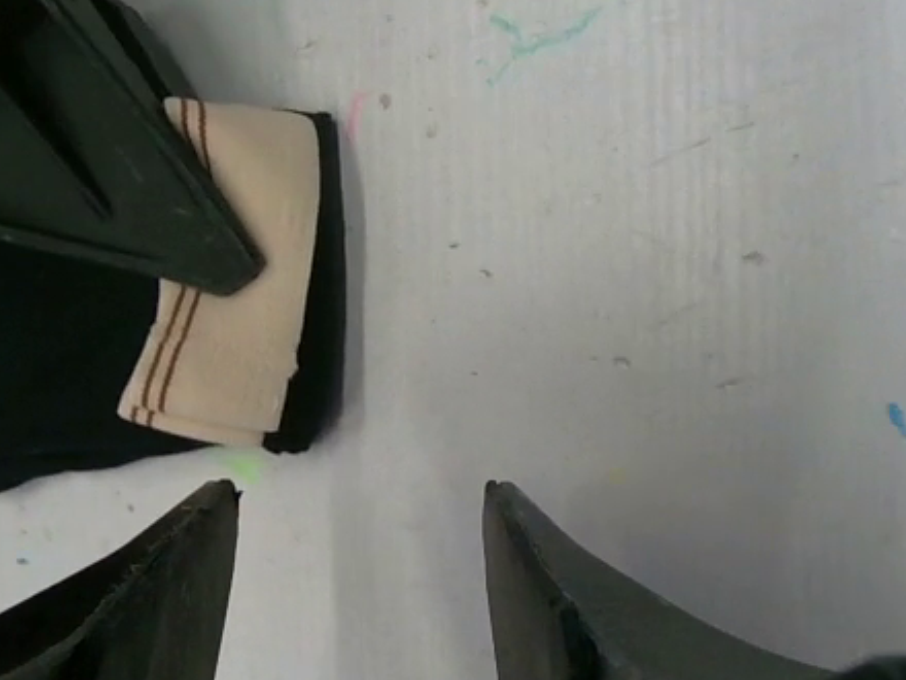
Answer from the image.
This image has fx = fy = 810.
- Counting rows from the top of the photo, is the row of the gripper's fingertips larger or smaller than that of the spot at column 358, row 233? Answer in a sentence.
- The row number is larger for the gripper's fingertips.
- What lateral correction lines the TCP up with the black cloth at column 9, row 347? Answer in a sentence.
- Compared with the fingertips, the black cloth at column 9, row 347 sits off to the side by 11.8 centimeters left.
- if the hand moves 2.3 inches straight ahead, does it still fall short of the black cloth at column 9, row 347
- yes
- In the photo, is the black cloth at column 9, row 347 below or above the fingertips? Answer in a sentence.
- The black cloth at column 9, row 347 appears above the fingertips in the photo.
